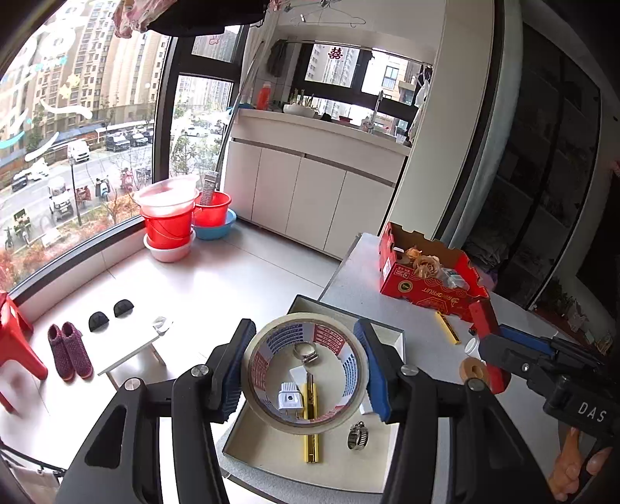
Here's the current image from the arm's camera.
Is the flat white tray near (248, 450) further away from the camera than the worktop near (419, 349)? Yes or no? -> No
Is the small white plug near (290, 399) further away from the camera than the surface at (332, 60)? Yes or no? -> No
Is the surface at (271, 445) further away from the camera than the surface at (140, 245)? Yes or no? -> No
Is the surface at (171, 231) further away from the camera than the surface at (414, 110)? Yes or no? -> No
